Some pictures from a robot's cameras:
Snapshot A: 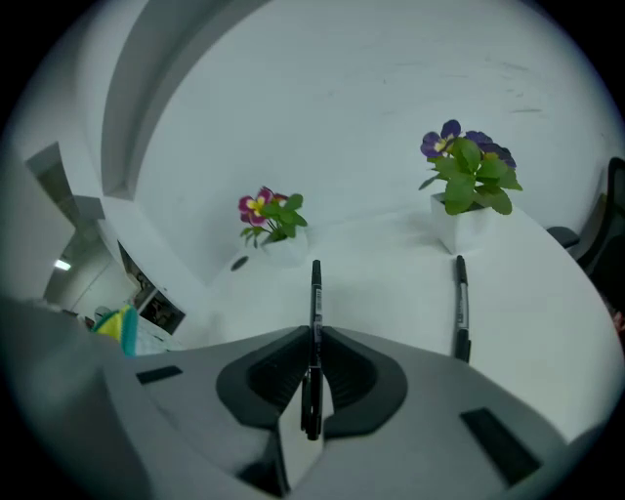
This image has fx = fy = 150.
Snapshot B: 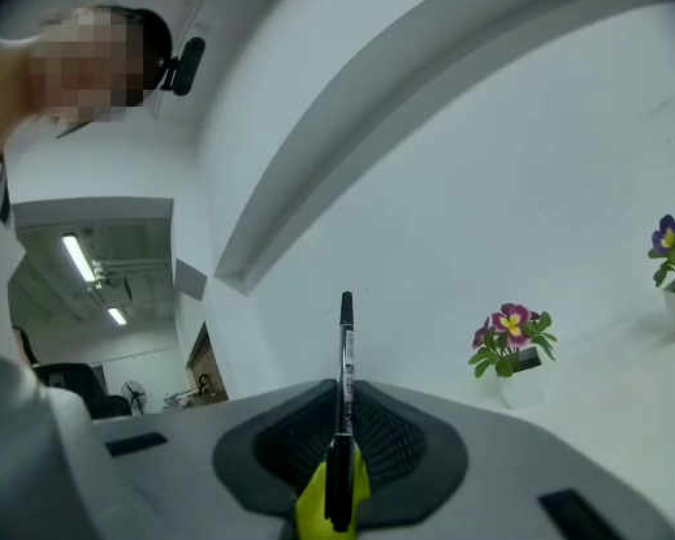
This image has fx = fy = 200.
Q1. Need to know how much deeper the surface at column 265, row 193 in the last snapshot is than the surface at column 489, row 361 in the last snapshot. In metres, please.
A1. 0.424 m

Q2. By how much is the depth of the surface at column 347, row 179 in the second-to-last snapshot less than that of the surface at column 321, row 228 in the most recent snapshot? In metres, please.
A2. 0.336 m

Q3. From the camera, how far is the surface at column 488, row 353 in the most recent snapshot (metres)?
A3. 0.221 m

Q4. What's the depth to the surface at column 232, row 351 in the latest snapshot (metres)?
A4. 0.879 m

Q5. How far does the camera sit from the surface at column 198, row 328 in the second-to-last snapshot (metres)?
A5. 0.276 m

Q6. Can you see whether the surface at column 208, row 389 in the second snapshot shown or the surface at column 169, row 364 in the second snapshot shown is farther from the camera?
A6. the surface at column 169, row 364 in the second snapshot shown

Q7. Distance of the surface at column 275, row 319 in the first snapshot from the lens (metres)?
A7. 0.214 m

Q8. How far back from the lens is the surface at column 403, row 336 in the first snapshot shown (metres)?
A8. 0.127 m

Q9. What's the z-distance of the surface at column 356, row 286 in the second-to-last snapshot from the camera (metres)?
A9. 0.200 m

